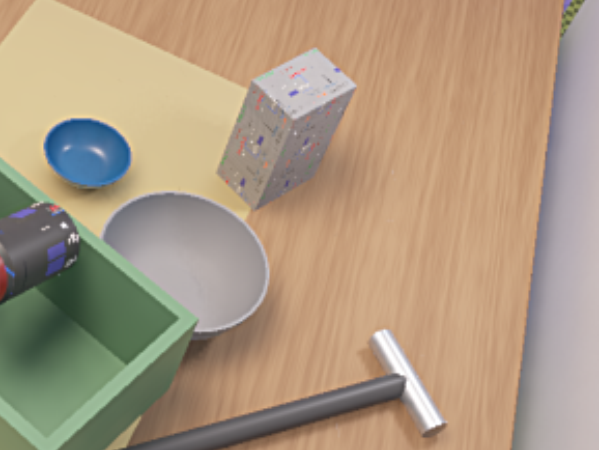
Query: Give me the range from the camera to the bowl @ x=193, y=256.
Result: Close to 4.5 ft.
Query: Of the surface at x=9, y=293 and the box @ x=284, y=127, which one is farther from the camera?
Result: The box @ x=284, y=127 is the farther one.
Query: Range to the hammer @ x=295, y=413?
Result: Somewhere near 4.1 ft.
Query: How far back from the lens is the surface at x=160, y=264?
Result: 4.4 ft from the camera.
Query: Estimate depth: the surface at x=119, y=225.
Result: 4.3 ft or so.
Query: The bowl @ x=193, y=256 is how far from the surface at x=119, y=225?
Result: It's about 0.3 ft.
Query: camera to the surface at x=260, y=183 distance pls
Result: Maybe 4.6 ft.
